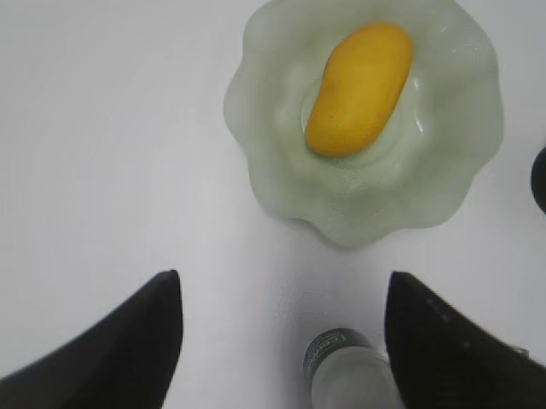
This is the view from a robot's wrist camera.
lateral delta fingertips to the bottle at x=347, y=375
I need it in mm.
40 millimeters to the right

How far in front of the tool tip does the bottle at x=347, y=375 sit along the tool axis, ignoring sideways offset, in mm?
90 millimeters

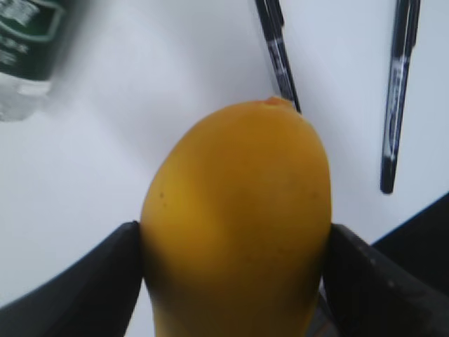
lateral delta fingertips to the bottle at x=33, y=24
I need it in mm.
91 millimeters to the left

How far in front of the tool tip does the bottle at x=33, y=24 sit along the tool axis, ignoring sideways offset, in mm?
70 millimeters

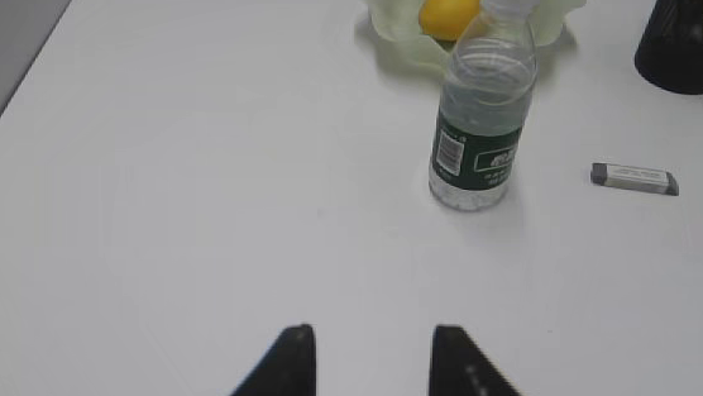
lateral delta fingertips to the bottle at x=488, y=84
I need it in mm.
75 millimeters to the right

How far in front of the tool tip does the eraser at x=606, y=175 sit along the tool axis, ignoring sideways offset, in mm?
348 millimeters

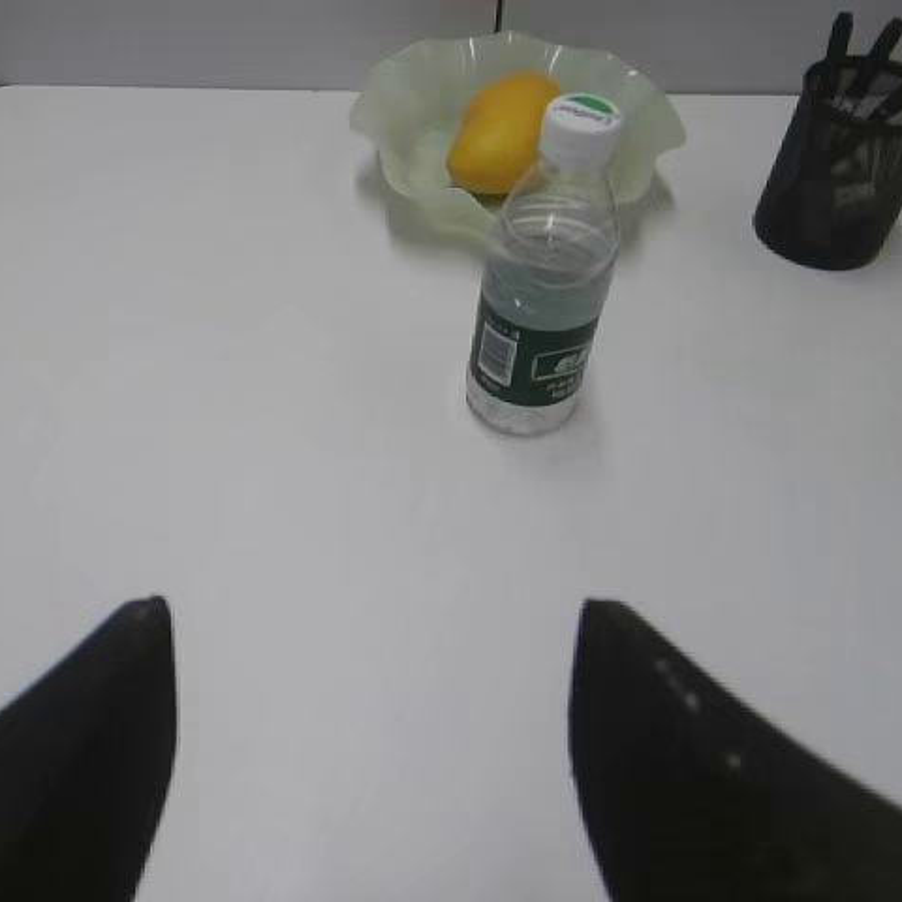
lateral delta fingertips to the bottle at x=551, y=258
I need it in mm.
83 millimeters to the right

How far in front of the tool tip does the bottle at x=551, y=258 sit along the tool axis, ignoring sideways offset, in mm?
301 millimeters

